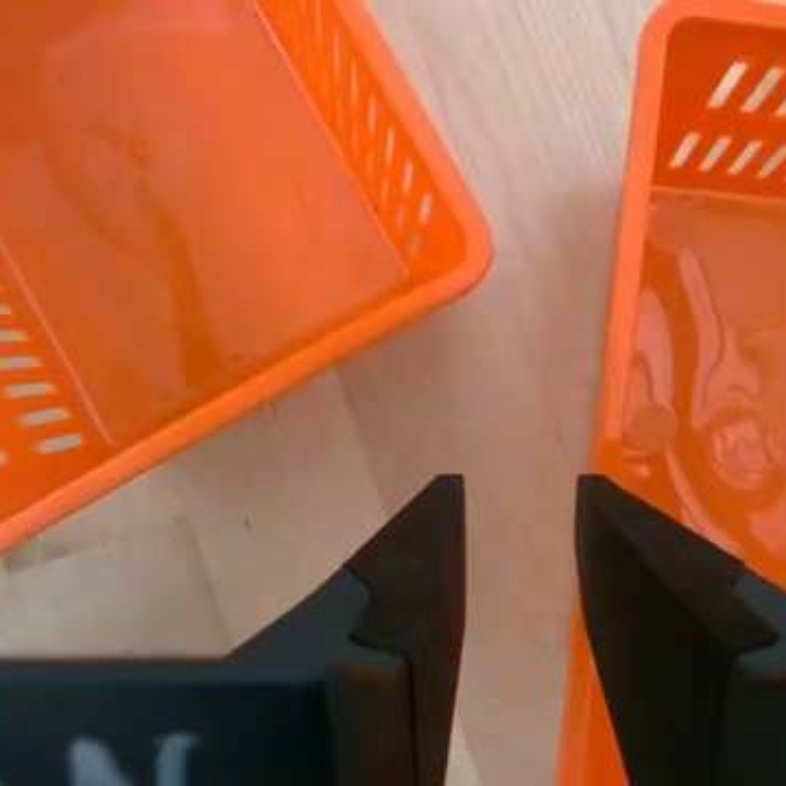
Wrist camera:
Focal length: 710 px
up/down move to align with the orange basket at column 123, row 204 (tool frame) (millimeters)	up by 38
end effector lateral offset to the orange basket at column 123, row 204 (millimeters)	left by 93
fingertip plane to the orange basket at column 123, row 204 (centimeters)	8.1
